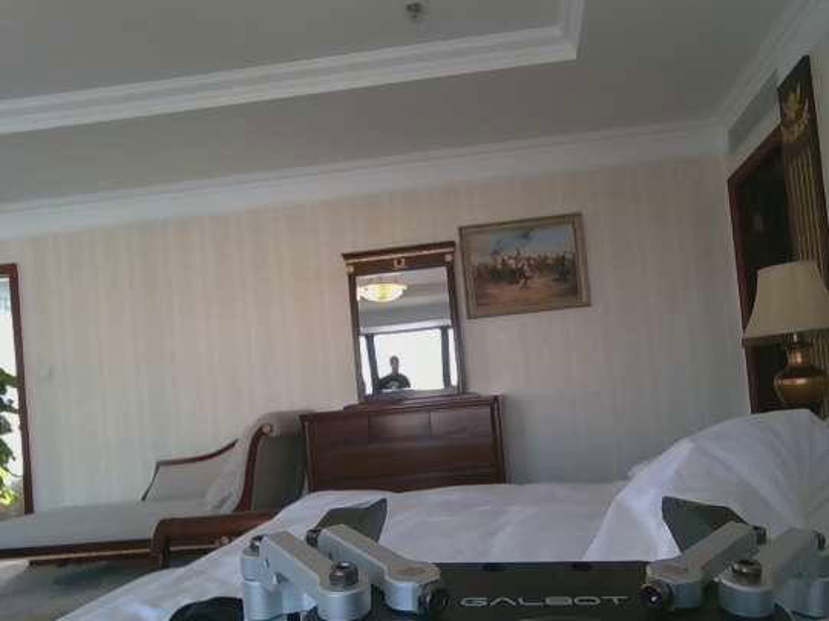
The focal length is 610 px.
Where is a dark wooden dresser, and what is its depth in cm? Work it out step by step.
Pixel: (417, 443)
Edges: (307, 454), (499, 437)
Apparent size = sqrt((499 - 307)^2 + (454 - 437)^2) = 193 px
Real size ≈ 111.5 cm
Depth = focal length * real size / apparent size = 610 * 111.5 / 193 = 352.4 cm
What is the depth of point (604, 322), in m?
3.833
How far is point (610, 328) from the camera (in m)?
3.829
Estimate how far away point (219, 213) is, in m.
4.021
